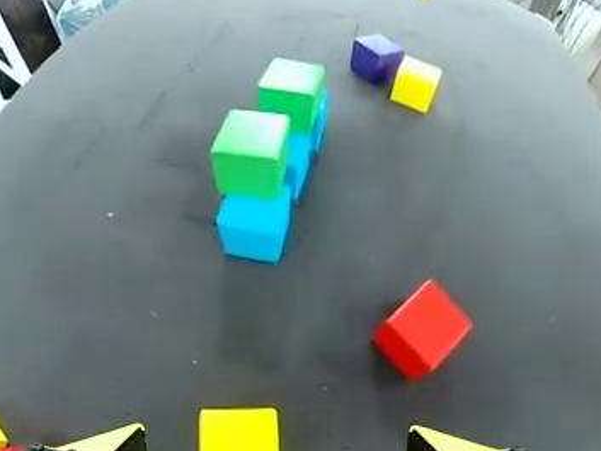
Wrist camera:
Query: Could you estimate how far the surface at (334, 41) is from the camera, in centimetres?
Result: Roughly 32.2cm.
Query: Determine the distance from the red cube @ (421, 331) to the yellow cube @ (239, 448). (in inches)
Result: The distance is about 3.5in.
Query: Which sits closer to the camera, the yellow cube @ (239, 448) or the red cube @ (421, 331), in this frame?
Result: That's the yellow cube.
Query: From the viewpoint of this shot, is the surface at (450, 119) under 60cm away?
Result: Yep.
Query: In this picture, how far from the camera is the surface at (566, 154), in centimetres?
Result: Around 27.0cm.
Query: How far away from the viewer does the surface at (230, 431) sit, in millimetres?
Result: Estimated at 116mm.
